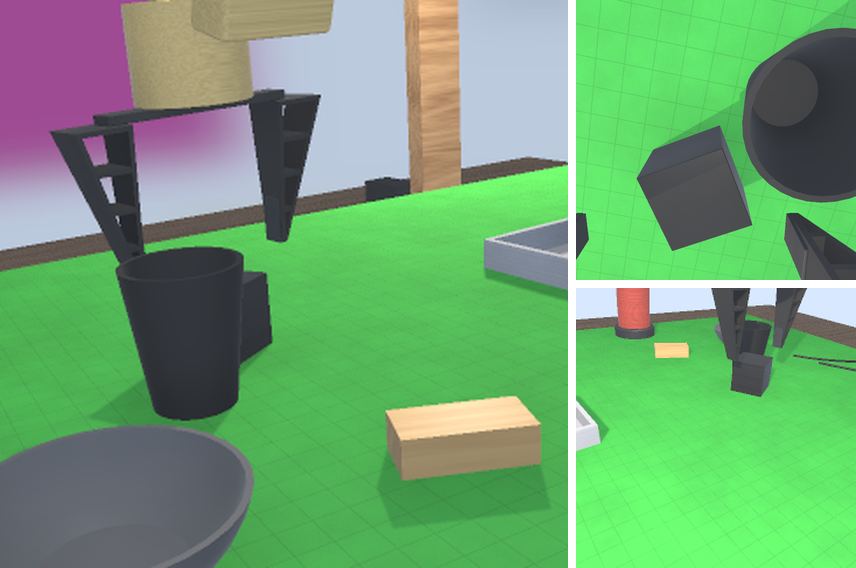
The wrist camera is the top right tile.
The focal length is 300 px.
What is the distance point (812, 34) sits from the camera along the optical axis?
107 millimetres

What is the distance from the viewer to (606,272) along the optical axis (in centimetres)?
23.3

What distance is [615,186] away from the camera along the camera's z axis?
0.694 feet

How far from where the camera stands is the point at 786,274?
9.27 inches

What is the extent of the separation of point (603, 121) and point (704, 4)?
3.86 inches

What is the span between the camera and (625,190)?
0.21 meters

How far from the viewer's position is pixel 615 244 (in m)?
0.23

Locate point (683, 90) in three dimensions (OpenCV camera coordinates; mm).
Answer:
(-21, -32, 192)

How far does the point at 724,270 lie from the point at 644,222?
0.07 meters

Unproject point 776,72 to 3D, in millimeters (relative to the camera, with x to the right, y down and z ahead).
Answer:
(37, -42, 186)

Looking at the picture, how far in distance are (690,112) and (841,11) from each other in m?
0.11

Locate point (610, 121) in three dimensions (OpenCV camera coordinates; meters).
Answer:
(-0.071, -0.012, 0.198)

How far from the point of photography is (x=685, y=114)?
19.7 centimetres

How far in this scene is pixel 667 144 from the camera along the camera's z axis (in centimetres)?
20.3

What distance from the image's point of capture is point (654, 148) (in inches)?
8.02

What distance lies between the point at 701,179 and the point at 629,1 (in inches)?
4.48

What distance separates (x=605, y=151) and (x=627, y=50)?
0.07 metres
